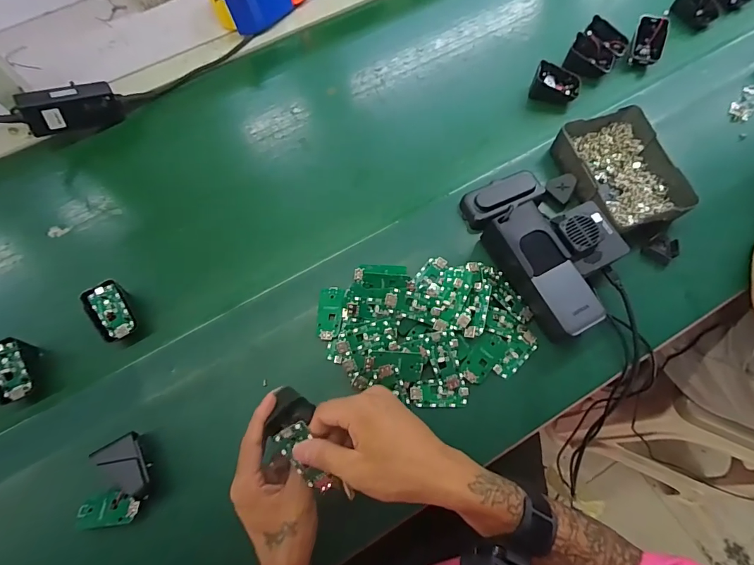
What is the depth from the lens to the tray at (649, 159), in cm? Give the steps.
Opposite edges: (575, 120), (651, 235)
Physical size parallel to the image plane ~ 18.0 cm
Size in pixels = sqrt((651 - 575)**2 + (235 - 120)**2) = 138 px
Focal length ~ 400 px
Depth = focal length * physical size / size in pixels = 400 * 18.0 / 138 = 52.2 cm
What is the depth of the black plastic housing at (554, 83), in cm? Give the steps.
Opposite edges: (533, 78), (577, 95)
Physical size parallel to the image plane ~ 7.1 cm
Size in pixels = sqrt((577 - 533)**2 + (95 - 78)**2) = 47 px
Depth = focal length * physical size / size in pixels = 400 * 7.1 / 47 = 60.4 cm
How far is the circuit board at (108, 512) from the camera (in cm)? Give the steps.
Opposite edges: (77, 513), (140, 505)
Physical size parallel to the image plane ~ 6.5 cm
Size in pixels = sqrt((140 - 77)**2 + (513 - 505)**2) = 64 px
Depth = focal length * physical size / size in pixels = 400 * 6.5 / 64 = 40.6 cm
